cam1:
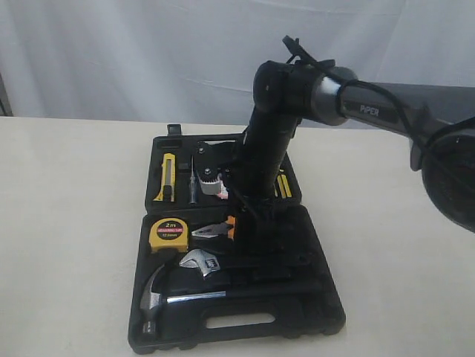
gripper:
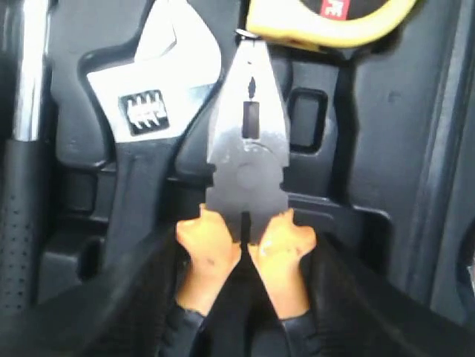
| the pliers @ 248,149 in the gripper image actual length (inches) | 2 |
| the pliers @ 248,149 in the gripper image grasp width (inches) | 1 |
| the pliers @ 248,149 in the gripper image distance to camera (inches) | 4 |
